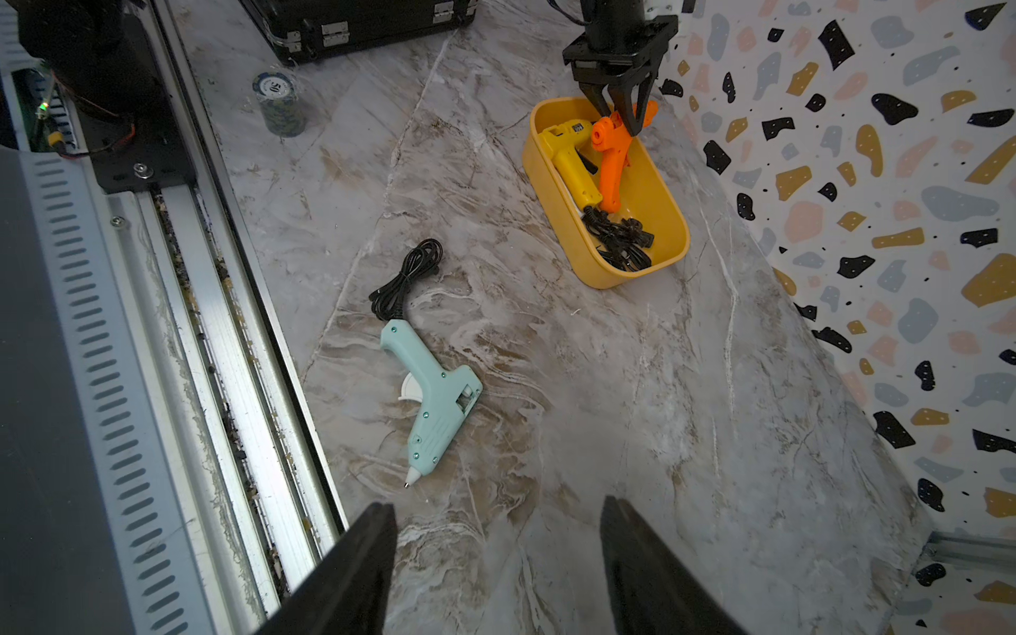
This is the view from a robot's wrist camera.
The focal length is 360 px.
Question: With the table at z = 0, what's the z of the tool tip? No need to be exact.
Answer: 263 millimeters

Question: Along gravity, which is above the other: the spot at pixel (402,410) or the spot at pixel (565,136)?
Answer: the spot at pixel (565,136)

